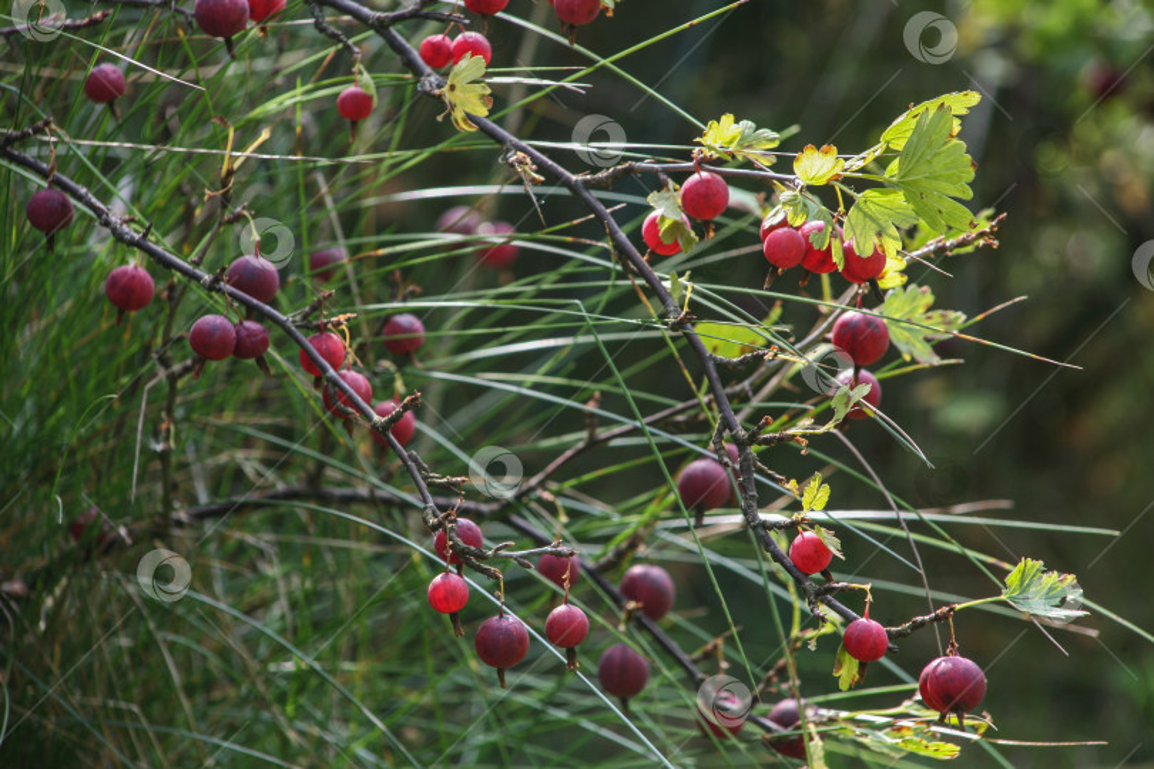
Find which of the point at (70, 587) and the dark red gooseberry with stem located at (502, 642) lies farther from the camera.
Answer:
point at (70, 587)
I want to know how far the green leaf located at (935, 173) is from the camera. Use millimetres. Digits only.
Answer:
435
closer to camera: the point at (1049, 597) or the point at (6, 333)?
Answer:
point at (1049, 597)
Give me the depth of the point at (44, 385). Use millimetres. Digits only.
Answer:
593
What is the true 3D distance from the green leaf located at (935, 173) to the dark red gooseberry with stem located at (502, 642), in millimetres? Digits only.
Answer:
178
